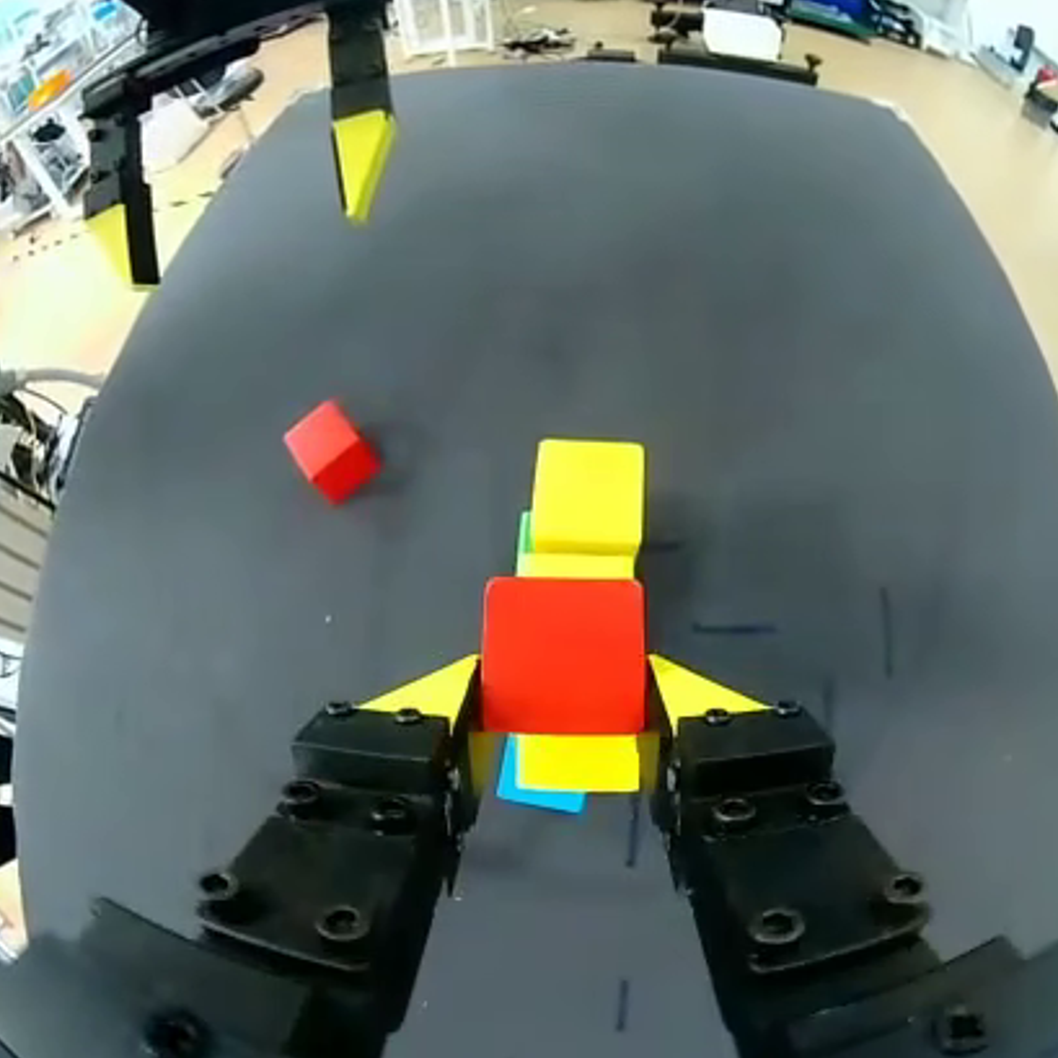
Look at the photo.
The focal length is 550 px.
Prompt: If the photo were cut vertically halfway between the red cube at 327,446 and the yellow cube at 585,485, would the red cube at 327,446 be on the right or left piece?
Response: Left.

Prompt: Tap the yellow cube at 585,485 on its side nearest the red cube at 327,446. Does it scoot right or left as the camera sees it?
Response: Right.

Prompt: Using a heat-style depth colormap where near is light and far is dark, would the yellow cube at 585,485 or the red cube at 327,446 be the darker patch? Answer the yellow cube at 585,485 or the red cube at 327,446.
Response: The red cube.

